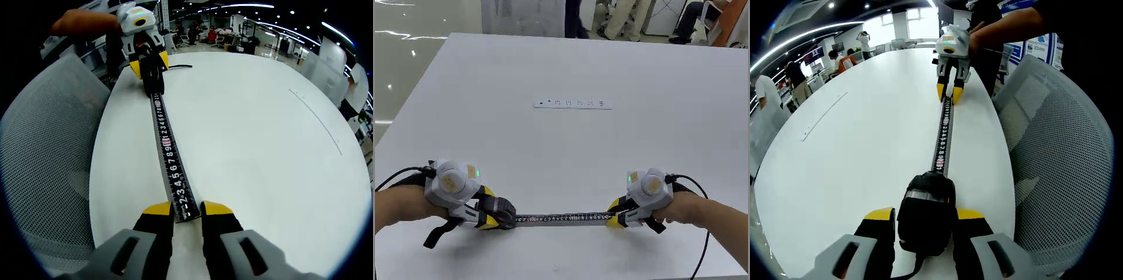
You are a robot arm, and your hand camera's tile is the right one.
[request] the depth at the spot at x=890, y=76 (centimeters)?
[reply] 49.2 centimeters
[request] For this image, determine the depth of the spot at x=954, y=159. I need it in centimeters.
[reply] 20.8 centimeters
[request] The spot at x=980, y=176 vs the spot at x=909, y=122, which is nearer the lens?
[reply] The spot at x=980, y=176
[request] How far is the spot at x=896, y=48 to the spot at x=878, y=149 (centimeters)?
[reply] 415.0 centimeters
